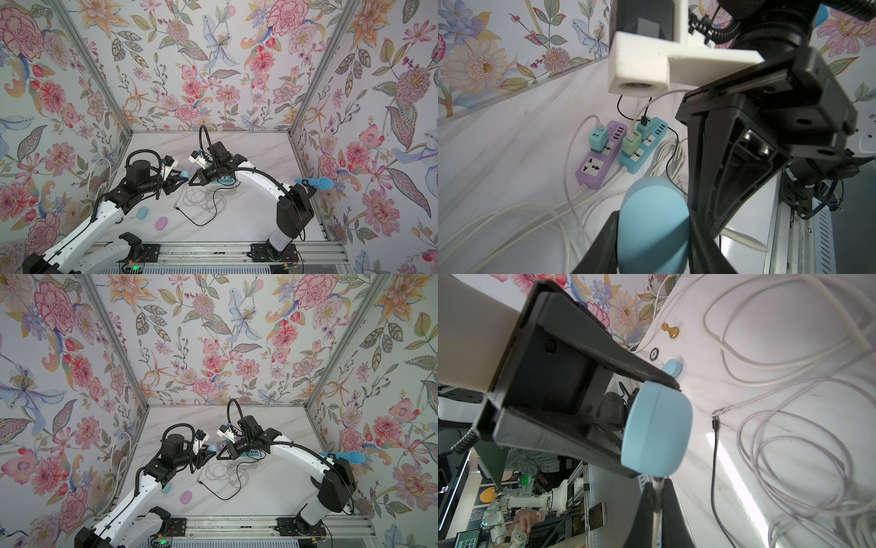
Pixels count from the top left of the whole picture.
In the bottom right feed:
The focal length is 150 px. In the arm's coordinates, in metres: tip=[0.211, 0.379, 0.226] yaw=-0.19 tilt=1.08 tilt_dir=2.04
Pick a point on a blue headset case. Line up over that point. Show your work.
Blue headset case: at (657, 428)
Going straight down, the gripper lands at: (754, 474)
Gap right in the image ≈ 0.035 m (measured parallel to the ground, though from here the point appears left of the landing spot)
Gap up in the image ≈ 0.030 m
Image right, in the arm's axes = (cos(yaw), sin(yaw)) = (cos(-0.19), sin(-0.19)) = (0.982, -0.189)
Image up, in the arm's axes = (-sin(yaw), cos(yaw)) = (0.189, 0.982)
Move = gap right × image right + gap up × image up = 0.035 × (0.982, -0.189) + 0.030 × (0.189, 0.982) = (0.040, 0.023) m
New position = tip + move = (0.211, 0.379) + (0.040, 0.023) = (0.251, 0.402) m
Distance to move = √(0.040² + 0.023²) = 0.046 m
Already lined up (within 0.02 m)? 0.046 ≥ 0.02, so no
